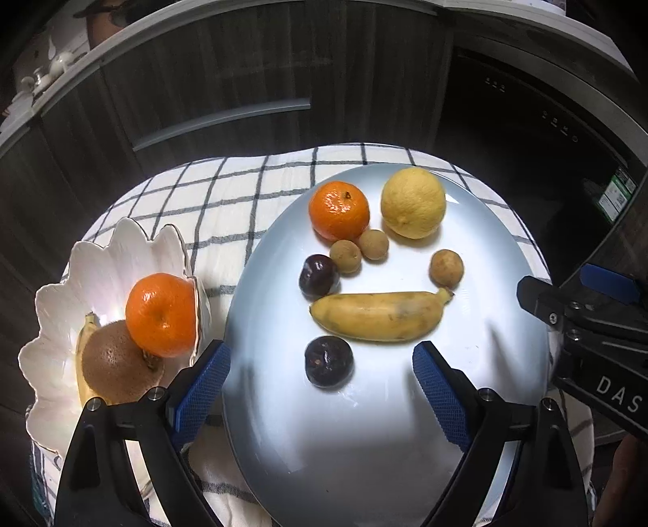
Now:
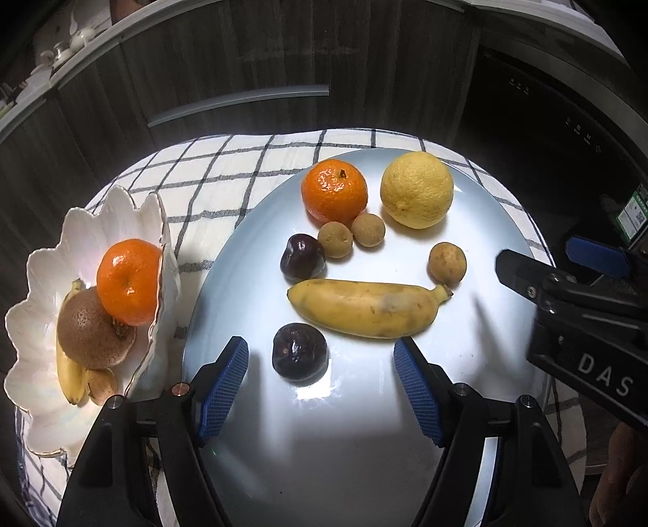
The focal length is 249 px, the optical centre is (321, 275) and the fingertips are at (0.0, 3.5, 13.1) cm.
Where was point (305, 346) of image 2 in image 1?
[336, 355]
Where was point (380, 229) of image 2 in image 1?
[385, 243]
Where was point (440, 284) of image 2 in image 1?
[443, 287]
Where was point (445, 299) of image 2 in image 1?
[448, 300]
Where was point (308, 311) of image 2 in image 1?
[332, 324]
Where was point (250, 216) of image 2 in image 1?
[263, 240]
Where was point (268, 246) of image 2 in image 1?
[282, 267]
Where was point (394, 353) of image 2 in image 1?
[414, 357]
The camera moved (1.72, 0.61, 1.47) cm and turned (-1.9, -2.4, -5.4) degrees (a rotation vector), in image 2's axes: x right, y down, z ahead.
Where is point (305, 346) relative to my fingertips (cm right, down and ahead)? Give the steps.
Same point in image 1: (336, 355)
Lens distortion: small
Without the rotation = (336, 355) rotated by (1.9, 2.4, 5.4) degrees = (339, 348)
Shift in x = 339 - 305 = 34 px
Pixels from centre = 339 - 321 = 18 px
Depth = (focal length × move right - pixels from centre × move ahead) / shift = (249 × 1.72 - 18 × 1.47) / 34 = (428.28 - 26.46) / 34 = 401.82 / 34 = 11.8 cm
Right of the camera = (x - centre x) × depth / focal length = (305 - 321) × 11.8 / 249 = -0.8 cm
Down from the camera = (y - centre y) × depth / focal length = (346 - 275) × 11.8 / 249 = 3.4 cm
Offset = (right, down, depth) - fingertips = (-0.8, 3.4, 11.8) - (0.0, 3.5, 13.1) = (-0.8, -0.1, -1.3) cm
Is that point where the fingertips would close? yes
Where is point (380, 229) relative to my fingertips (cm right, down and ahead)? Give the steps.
Same point in image 1: (385, 243)
Lens distortion: small
Without the rotation = (385, 243) rotated by (1.9, 2.4, 5.4) degrees = (400, 241)
Shift in x = 400 - 380 = 20 px
Pixels from centre = 400 - 321 = 79 px
Depth = (focal length × move right - pixels from centre × move ahead) / shift = (249 × 1.72 - 79 × 1.47) / 20 = (428.28 - 116.13) / 20 = 312.15 / 20 = 15.6 cm
Right of the camera ≈ 3.9 cm
Down from the camera ≈ -3.0 cm
Offset = (right, down, depth) - fingertips = (3.9, -3.0, 15.6) - (0.0, 3.5, 13.1) = (3.9, -6.5, 2.5) cm
Is that point where the fingertips would close? no
